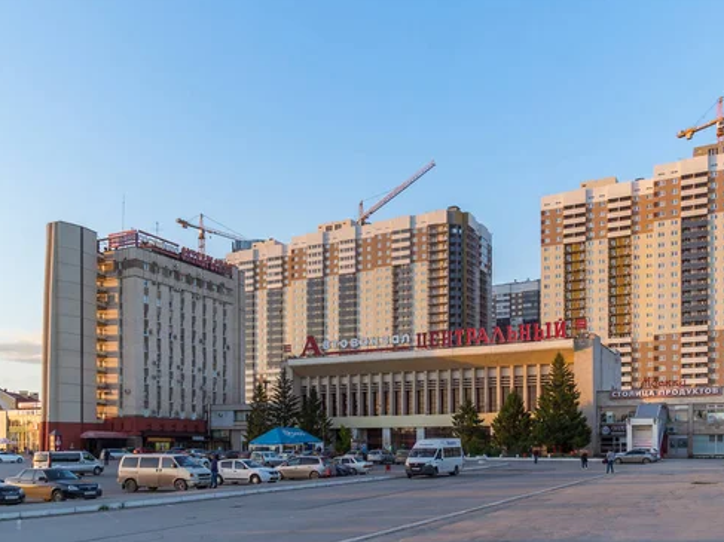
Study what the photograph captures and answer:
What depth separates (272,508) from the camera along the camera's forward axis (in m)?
31.2

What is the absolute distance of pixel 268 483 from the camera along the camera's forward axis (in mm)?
48708

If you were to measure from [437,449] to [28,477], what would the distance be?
2394cm

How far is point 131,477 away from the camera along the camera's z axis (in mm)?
42610

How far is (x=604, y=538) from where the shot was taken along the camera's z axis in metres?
20.5

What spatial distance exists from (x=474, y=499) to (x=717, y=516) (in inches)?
394

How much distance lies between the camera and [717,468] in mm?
63327

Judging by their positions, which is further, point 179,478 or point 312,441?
point 312,441

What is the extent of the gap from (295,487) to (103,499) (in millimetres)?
10114

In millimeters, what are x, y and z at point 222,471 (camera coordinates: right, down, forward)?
(-7692, 11061, 49642)

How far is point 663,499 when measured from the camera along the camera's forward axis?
107 ft

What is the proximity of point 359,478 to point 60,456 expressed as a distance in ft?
75.5

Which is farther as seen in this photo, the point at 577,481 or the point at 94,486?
the point at 577,481

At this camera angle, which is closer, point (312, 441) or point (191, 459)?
point (191, 459)

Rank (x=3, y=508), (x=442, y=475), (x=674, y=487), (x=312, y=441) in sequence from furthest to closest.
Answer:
(x=312, y=441), (x=442, y=475), (x=674, y=487), (x=3, y=508)

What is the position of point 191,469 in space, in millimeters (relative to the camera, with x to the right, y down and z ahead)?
(-8045, 9386, 42454)

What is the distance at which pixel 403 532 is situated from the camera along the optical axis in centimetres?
2219

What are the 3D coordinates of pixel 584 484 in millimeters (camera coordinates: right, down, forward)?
(10789, 10369, 43441)

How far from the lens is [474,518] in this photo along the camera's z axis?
84.0 ft

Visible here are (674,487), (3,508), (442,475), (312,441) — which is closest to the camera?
(3,508)

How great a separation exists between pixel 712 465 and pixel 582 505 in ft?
150

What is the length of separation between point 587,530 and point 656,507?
27.1 feet

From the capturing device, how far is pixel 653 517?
83.4 feet
